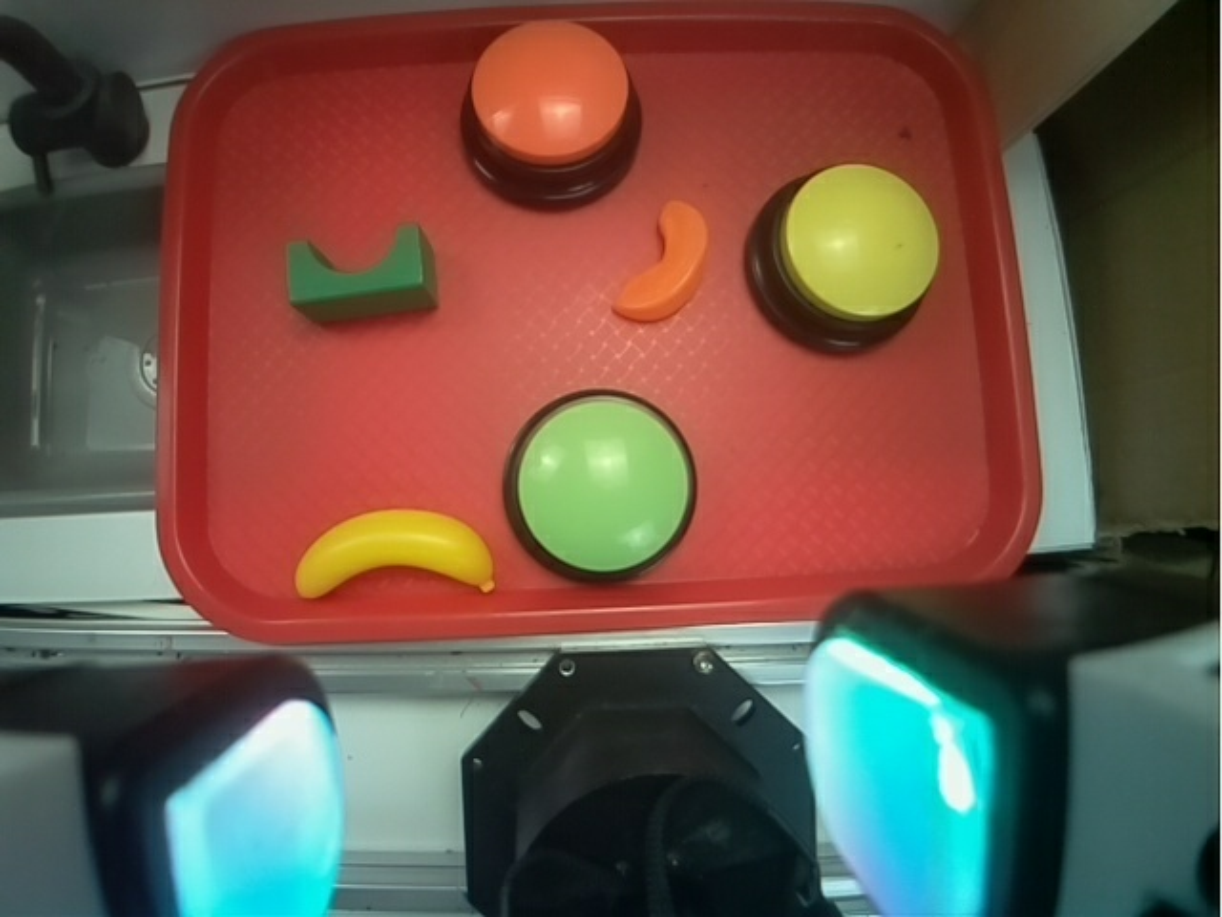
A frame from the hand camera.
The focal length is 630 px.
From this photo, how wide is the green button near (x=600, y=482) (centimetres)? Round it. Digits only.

8

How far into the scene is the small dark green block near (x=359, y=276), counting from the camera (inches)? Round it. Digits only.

10

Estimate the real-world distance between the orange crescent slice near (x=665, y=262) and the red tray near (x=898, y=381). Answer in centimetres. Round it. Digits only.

12

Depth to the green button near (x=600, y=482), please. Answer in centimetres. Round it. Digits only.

26

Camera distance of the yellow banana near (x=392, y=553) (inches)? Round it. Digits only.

10

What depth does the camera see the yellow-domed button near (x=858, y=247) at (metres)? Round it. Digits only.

0.26

